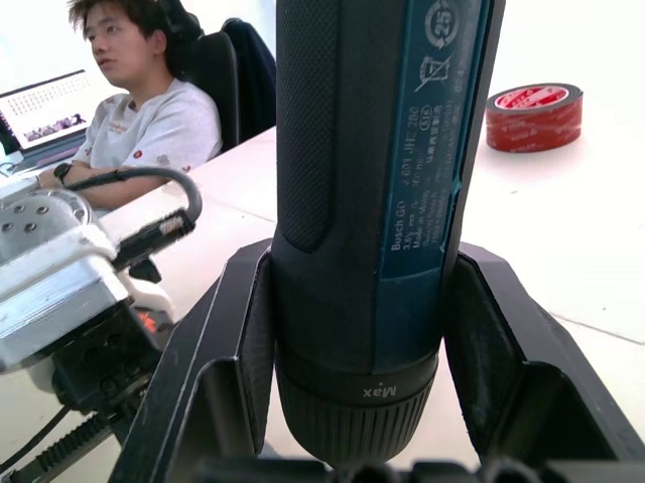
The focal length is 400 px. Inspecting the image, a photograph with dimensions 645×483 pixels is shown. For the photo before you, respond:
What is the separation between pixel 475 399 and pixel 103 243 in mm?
140

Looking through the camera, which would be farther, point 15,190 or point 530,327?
point 15,190

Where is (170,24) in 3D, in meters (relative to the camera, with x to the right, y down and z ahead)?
(-0.344, -0.490, 0.895)

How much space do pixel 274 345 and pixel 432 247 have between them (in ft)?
0.142

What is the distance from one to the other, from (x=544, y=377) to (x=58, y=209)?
0.184m

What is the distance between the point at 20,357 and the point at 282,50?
130 millimetres

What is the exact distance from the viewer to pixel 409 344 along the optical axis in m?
0.076

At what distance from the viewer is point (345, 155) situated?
61mm

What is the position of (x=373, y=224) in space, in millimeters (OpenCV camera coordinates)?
(8, -2, 64)

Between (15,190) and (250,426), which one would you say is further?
(15,190)

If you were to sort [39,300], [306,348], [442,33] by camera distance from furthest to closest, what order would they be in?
[39,300] → [306,348] → [442,33]

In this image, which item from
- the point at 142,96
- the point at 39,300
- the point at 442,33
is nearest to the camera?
the point at 442,33

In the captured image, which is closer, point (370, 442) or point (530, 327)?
point (530, 327)

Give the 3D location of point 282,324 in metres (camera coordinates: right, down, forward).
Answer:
(-0.008, 0.018, 0.083)

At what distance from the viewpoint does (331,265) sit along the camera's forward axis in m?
0.069

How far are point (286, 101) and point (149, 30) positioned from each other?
1.010 meters

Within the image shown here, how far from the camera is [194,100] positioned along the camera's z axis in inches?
35.89

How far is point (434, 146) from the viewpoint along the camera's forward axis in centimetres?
6.0

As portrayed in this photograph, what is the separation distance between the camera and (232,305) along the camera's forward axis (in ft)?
0.221

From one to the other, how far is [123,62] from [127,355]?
936mm

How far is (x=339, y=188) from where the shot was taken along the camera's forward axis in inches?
2.49

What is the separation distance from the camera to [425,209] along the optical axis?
2.52 inches

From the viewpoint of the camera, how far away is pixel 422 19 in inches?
2.13
